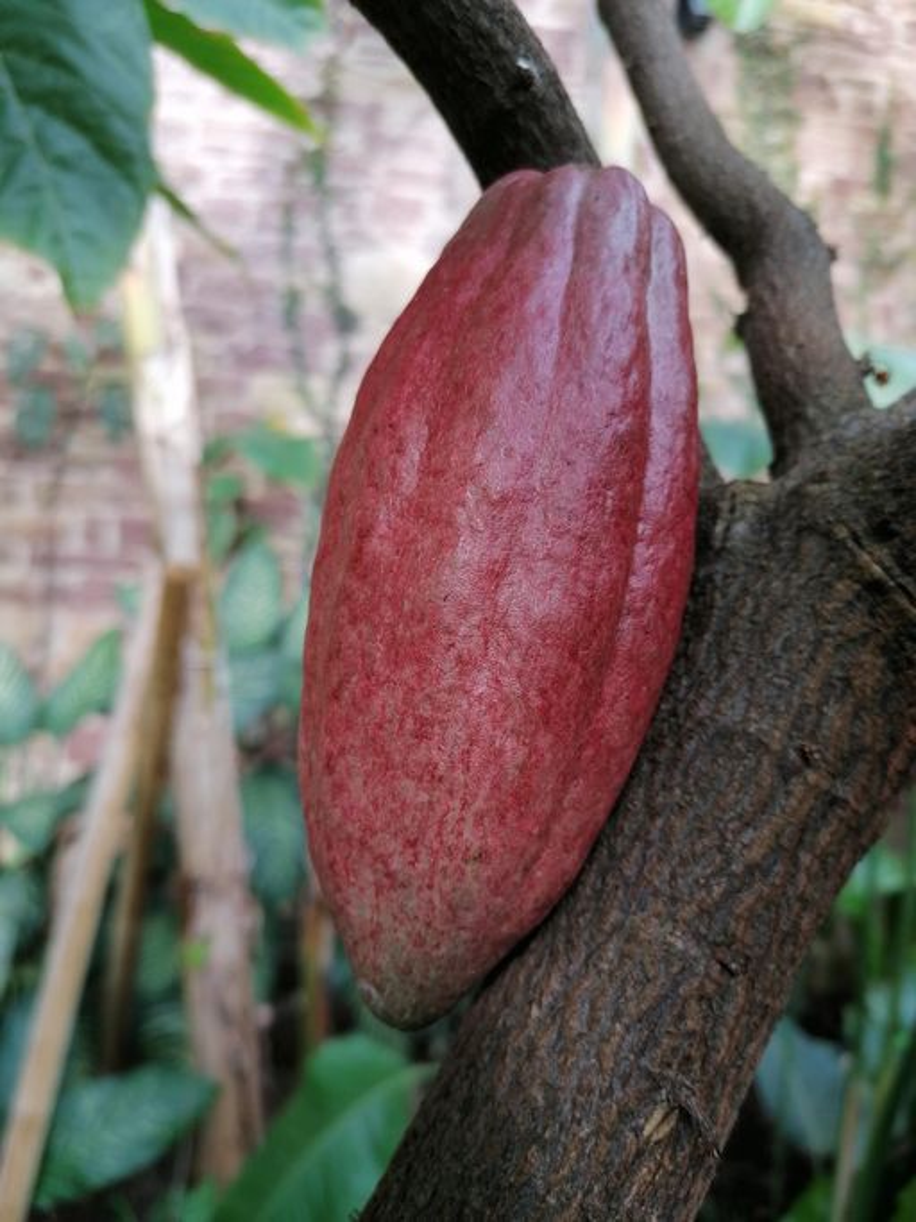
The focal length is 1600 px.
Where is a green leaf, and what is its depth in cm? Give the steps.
Pixel: (117, 1129)
Edge pixels: (38, 1179), (197, 1076)
Span in pixels = sqrt((197 - 38)^2 + (1179 - 1076)^2) = 189 px
True span: about 14.0 cm
Distance = focal length * true span / span in pixels = 1600 * 14.0 / 189 = 118.5 cm
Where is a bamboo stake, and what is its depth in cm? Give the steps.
Pixel: (195, 716)
Edge pixels: (152, 208), (238, 1167)
Span in pixels = sqrt((238 - 152)^2 + (1167 - 208)^2) = 963 px
True span: about 69.5 cm
Distance = focal length * true span / span in pixels = 1600 * 69.5 / 963 = 115.5 cm
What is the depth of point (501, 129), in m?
0.69
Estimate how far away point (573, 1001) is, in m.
0.64
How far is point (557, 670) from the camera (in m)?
0.63
